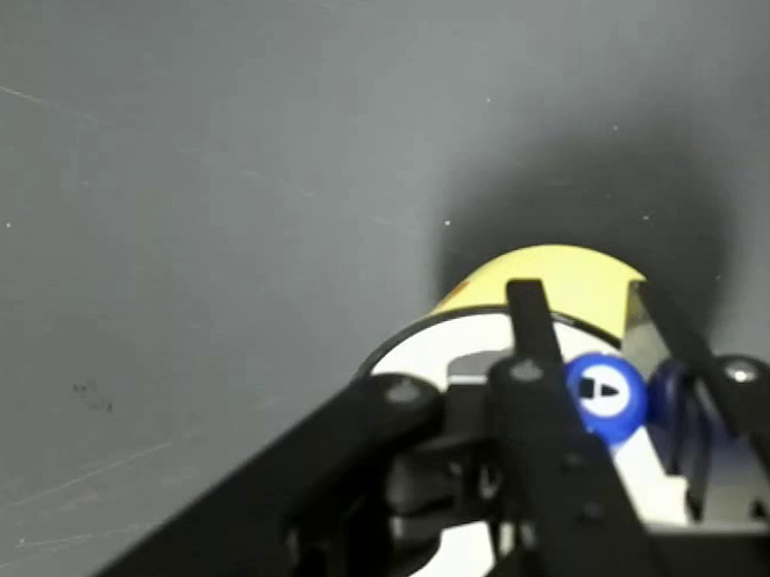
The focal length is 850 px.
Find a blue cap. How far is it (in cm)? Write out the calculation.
Position in the image: (605, 384)
Opposite edges: (593, 354), (628, 437)
Apparent span = sqrt((628 - 593)^2 + (437 - 354)^2) = 90 px
True span: about 1.6 cm
Distance from the camera = focal length * true span / apparent span = 850 * 1.6 / 90 = 15.1 cm
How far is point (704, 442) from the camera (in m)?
0.127
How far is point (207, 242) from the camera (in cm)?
31.5
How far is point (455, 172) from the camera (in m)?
0.283
